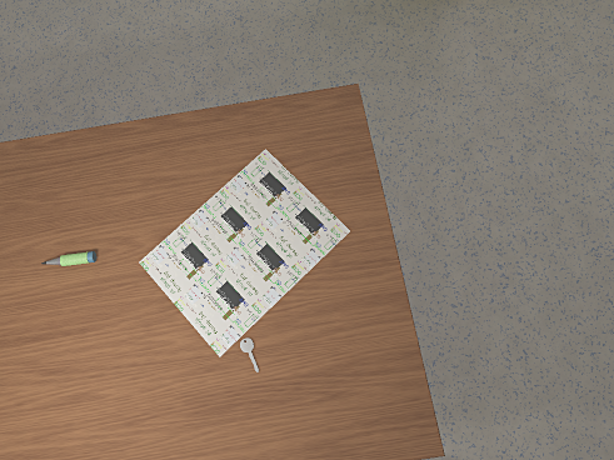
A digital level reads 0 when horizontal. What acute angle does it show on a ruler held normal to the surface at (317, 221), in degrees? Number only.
90

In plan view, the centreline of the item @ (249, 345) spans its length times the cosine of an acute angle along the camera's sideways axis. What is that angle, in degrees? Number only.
65

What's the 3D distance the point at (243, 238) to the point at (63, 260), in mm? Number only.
305

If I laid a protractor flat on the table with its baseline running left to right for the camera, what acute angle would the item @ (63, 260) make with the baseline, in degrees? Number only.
8

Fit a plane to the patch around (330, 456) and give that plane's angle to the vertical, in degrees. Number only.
90

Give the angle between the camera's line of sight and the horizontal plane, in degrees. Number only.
77

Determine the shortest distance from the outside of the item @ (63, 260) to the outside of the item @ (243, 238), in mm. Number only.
74

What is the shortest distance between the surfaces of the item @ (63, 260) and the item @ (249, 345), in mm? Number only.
282

